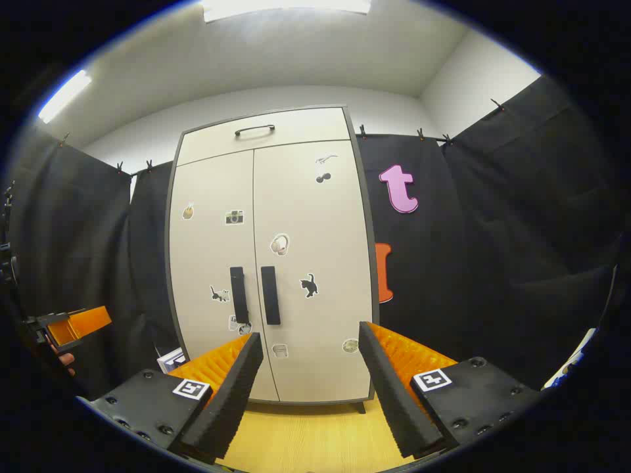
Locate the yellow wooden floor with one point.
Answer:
[311,433]

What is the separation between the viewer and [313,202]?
461mm

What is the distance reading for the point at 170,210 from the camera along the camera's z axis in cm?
47.2

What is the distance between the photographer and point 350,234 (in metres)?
0.45

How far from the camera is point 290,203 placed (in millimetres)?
463

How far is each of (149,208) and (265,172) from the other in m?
0.96

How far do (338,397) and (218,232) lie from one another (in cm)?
57.9

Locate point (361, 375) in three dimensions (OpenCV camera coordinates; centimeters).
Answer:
(11.7, 38.4, 40.4)

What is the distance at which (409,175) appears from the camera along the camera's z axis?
2.644ft

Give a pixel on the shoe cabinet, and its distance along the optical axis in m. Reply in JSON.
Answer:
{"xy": [271, 263], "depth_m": 0.448}

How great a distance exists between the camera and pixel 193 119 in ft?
4.21

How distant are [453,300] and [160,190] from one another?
1.62 metres

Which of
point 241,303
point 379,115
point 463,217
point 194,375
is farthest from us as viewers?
point 379,115

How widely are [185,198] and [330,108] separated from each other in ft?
1.62

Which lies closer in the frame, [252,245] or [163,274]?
[252,245]

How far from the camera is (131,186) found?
3.212ft

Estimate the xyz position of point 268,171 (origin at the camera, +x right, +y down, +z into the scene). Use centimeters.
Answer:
(-11.2, -17.9, 47.8)

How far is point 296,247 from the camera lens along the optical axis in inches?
17.71

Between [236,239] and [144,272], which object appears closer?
[236,239]
